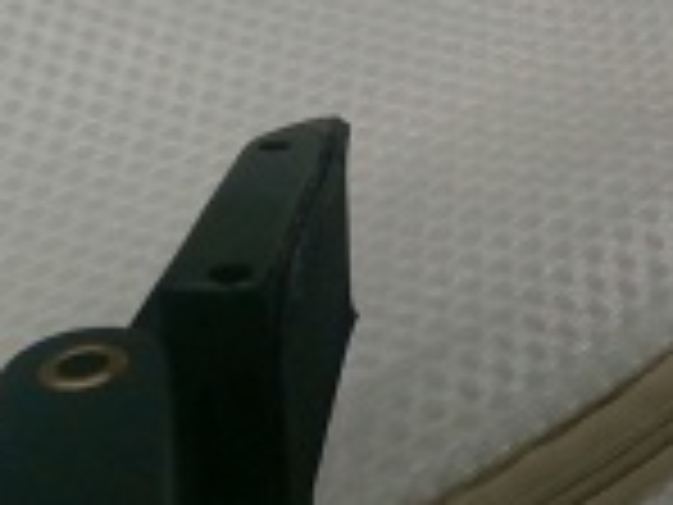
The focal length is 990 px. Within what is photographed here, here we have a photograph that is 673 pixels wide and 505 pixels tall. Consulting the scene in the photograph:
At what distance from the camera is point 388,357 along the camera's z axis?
122 mm

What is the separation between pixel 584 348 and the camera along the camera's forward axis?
0.127 m

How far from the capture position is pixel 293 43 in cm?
16.8

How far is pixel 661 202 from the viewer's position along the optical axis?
0.136m

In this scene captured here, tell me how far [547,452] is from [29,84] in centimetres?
10.3

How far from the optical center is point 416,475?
0.354ft

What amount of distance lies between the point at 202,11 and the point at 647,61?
7.7 centimetres

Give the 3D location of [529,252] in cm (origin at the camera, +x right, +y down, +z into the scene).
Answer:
(2.8, 0.0, 14.2)

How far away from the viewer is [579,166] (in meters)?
0.148

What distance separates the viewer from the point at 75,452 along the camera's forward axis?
0.066 meters

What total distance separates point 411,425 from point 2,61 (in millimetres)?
98

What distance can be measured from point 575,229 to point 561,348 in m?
0.020

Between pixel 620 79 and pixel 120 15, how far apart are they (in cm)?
8.6

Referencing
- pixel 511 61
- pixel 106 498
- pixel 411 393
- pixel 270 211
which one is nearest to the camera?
pixel 106 498

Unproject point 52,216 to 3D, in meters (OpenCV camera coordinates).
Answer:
(-0.042, -0.006, 0.156)

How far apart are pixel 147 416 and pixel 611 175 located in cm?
9.7

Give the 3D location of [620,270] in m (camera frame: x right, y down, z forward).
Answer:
(0.038, 0.002, 0.129)

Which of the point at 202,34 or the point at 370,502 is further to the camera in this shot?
the point at 202,34

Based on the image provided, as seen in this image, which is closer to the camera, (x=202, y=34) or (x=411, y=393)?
(x=411, y=393)

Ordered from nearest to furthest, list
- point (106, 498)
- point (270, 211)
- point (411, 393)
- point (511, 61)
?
point (106, 498), point (270, 211), point (411, 393), point (511, 61)

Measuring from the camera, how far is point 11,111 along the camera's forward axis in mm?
164

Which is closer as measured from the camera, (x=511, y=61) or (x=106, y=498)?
(x=106, y=498)

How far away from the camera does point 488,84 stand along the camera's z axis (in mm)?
159
